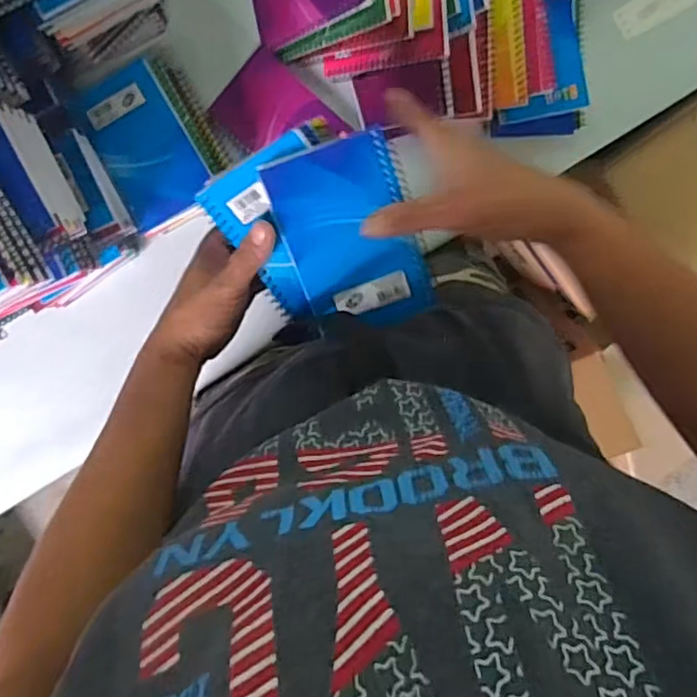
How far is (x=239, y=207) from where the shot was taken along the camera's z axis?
38.7 cm

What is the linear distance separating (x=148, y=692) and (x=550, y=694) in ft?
0.430

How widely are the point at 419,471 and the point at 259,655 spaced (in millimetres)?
90

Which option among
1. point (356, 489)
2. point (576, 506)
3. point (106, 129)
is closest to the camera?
point (576, 506)

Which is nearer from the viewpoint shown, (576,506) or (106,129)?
(576,506)

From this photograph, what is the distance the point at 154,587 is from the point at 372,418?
0.411 ft

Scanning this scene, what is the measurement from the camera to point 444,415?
12.00 inches

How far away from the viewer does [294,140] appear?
363 mm

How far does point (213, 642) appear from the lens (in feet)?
0.746

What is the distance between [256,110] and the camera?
0.542 meters

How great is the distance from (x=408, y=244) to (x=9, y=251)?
23.6cm

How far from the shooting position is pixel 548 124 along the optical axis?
0.556m

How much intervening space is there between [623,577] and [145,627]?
0.168 meters

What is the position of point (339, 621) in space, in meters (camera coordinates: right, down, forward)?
(-0.003, 0.089, 0.224)

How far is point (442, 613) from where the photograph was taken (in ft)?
0.691

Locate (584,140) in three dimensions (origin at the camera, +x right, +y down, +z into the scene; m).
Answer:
(0.237, -0.211, 0.599)

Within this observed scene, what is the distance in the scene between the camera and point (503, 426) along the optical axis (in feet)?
0.942

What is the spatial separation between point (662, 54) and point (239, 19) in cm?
41.0

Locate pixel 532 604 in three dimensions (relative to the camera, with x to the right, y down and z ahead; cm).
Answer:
(5.6, 7.6, 20.5)

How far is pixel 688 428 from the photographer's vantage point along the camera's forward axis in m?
0.354

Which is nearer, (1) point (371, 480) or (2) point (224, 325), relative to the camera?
(1) point (371, 480)

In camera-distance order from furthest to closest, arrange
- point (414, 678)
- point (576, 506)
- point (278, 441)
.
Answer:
point (278, 441) → point (576, 506) → point (414, 678)

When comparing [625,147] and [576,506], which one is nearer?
[576,506]
